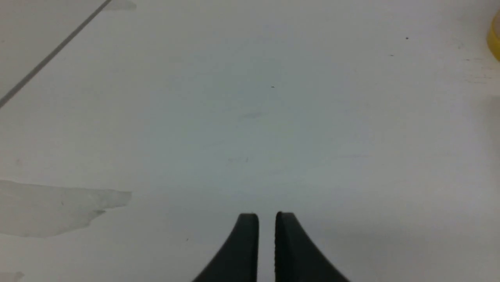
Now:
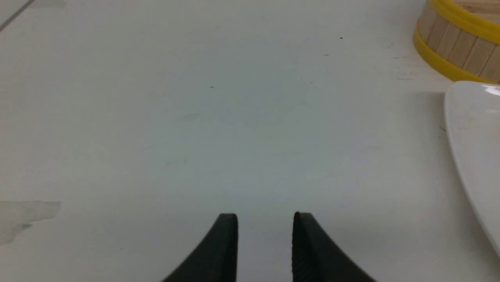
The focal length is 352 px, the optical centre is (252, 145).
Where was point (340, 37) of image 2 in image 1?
[406, 38]
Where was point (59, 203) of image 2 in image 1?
[130, 193]
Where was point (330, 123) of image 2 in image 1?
[394, 126]
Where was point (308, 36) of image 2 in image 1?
[371, 36]
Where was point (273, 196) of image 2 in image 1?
[333, 199]
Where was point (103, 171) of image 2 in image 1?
[169, 165]
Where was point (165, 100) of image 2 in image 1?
[226, 99]
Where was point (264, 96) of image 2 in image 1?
[324, 97]
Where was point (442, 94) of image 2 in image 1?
out of view
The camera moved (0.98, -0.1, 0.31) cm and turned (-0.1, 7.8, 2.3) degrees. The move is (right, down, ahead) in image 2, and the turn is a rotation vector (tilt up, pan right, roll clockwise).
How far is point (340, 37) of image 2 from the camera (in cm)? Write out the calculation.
Same point in image 1: (406, 38)
Lens distortion: small
Without the rotation = (406, 38) rotated by (0.1, -7.8, -2.3) degrees = (348, 37)
Parallax in x = 348 - 340 = 8 px, too small to triangulate
Depth by eye ≈ 44.4 cm
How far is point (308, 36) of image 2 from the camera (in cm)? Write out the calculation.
Same point in image 1: (371, 36)
Lens distortion: small
Without the rotation = (371, 36) rotated by (0.1, -7.8, -2.3) degrees = (315, 36)
Parallax in x = 315 - 308 = 7 px, too small to triangulate
Depth by eye ≈ 44.6 cm
